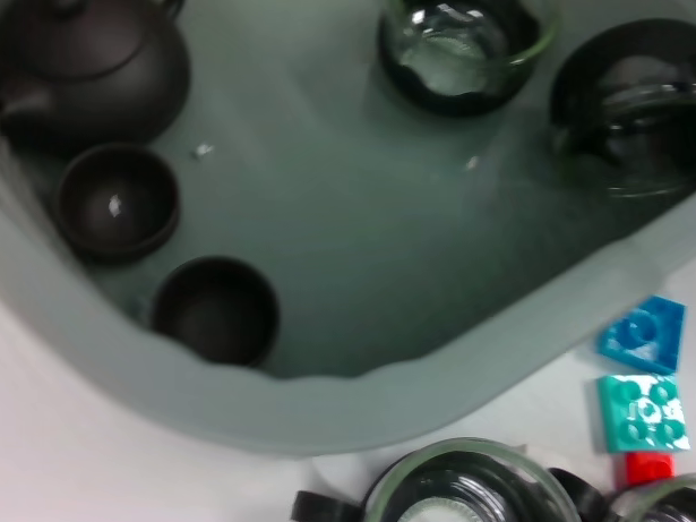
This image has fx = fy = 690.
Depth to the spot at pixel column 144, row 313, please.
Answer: About 28.0 cm.
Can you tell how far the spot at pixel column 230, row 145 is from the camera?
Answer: About 31.4 cm.
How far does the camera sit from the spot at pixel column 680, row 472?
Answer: About 29.0 cm.
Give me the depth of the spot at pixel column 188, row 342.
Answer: About 27.3 cm.
